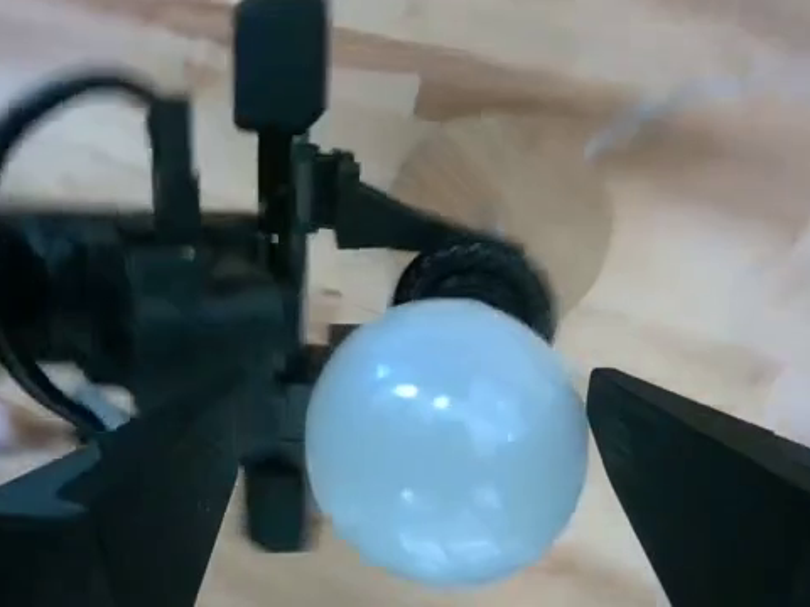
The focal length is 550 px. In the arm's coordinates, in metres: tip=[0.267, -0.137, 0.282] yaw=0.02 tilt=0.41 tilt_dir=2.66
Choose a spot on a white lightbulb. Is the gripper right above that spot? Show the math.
White lightbulb: pixel (448, 440)
Going straight down, the gripper lands at: (436, 394)
Error right in the picture ≈ 0.007 m
Error up in the picture ≈ -0.002 m
Picture right, in the arm's axes = (cos(yaw), sin(yaw)) = (cos(0.02), sin(0.02)) = (1.000, 0.020)
Picture up, in the arm's axes = (-sin(yaw), cos(yaw)) = (-0.020, 1.000)
Move = error right · picture right + error up · picture up = 0.007 · (1.000, 0.020) + (-0.002) · (-0.020, 1.000) = (0.007, -0.002) m
Target = tip + move = (0.267, -0.137) + (0.007, -0.002) = (0.274, -0.139) m
Distance to move = √(0.007² + (-0.002)²) = 0.007 m
Lined up (within 0.02 m)? 0.007 < 0.02, so yes
